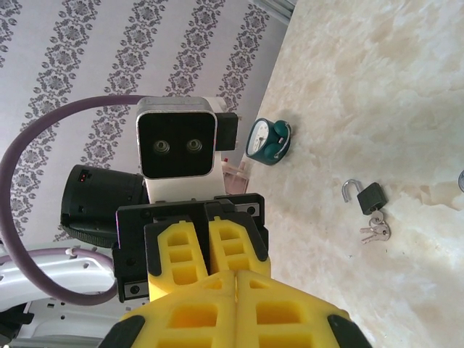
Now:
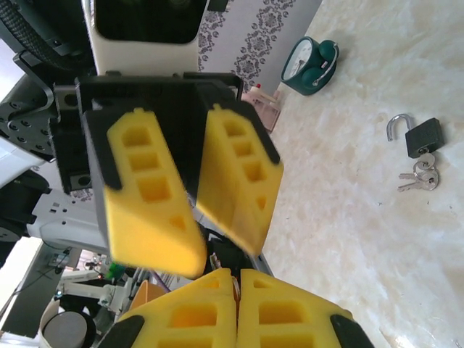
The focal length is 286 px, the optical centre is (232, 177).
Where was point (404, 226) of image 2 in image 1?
[373, 273]
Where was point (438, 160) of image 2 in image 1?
[385, 215]
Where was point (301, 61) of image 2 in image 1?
[261, 138]
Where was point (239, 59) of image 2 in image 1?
hidden
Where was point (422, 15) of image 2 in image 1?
[348, 102]
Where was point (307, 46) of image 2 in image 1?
[263, 125]
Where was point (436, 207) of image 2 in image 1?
[393, 254]
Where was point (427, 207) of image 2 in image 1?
[387, 255]
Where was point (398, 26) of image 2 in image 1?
[332, 109]
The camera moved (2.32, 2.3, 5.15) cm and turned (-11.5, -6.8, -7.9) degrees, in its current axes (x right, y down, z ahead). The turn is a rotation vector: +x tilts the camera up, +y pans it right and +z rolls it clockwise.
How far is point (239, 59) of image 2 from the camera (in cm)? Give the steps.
In image 1: hidden, so can't triangulate
Estimated depth ≈ 70.4 cm
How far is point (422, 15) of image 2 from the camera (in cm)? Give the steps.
In image 1: (348, 102)
Lens distortion: small
Corrected for the turn = (348, 102) rotated by (11.5, 6.8, 7.9) degrees = (415, 52)
Shift in y = 52 - 15 = 37 px
Pixels from centre = 52 - 177 = -125 px
Depth = (focal length · move down - pixels from centre · move ahead) / shift = (286 · 2.3 - (-125) · 5.15) / 37 = (657.8 - (-643.75)) / 37 = 1301.55 / 37 = 35.2 cm
